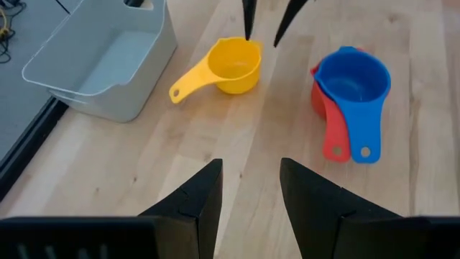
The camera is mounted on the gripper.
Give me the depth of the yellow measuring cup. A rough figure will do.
352 mm
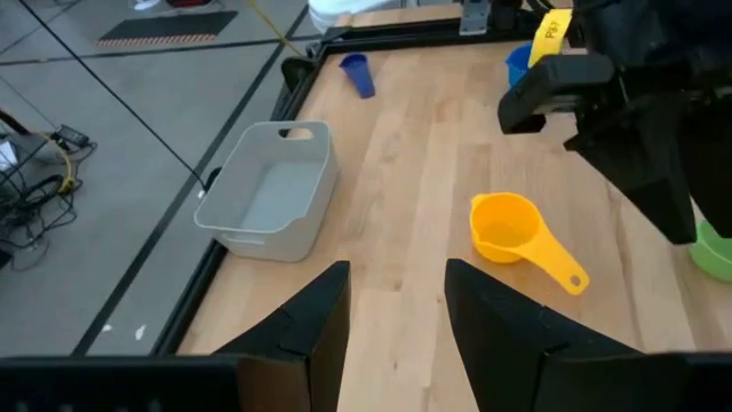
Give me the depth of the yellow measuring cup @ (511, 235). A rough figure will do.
428 mm
